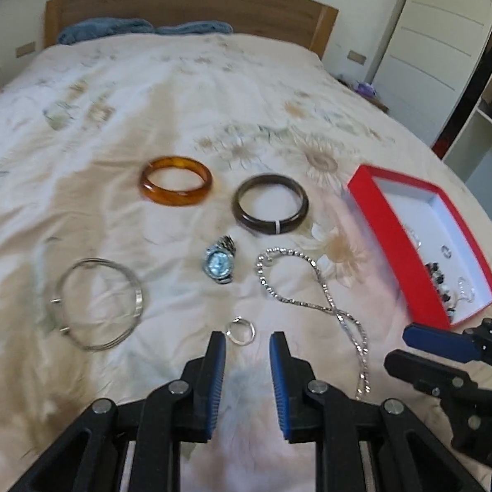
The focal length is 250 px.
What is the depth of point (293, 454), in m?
0.124
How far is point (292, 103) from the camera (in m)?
0.448
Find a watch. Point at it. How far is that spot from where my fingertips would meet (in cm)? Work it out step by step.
Where the fingertips would meet: at (247, 338), depth: about 13.1 cm
Watch: at (219, 260), depth: about 19.7 cm
Ahead = object depth - fingertip depth = 19.7 - 13.1 = 6.6 cm
Right of the fingertips: about -2.2 cm
Down from the fingertips: about -4.4 cm
Straight-line distance = sqrt(ahead^2 + right^2 + down^2) = sqrt(6.6^2 + (-2.2)^2 + (-4.4)^2) = 8.2 cm
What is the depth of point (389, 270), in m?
0.238
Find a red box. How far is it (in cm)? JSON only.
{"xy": [384, 225], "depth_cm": 23.2}
